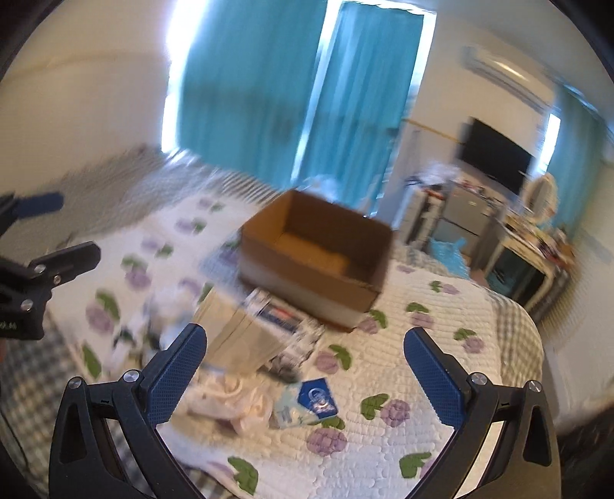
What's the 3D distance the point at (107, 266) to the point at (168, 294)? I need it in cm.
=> 13.7
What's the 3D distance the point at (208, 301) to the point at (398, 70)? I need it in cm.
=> 243.0
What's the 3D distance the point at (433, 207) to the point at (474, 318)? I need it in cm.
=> 146.4
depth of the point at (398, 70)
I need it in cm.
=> 156.4
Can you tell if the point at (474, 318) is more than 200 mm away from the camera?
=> Yes
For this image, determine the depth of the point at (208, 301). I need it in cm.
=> 21.8
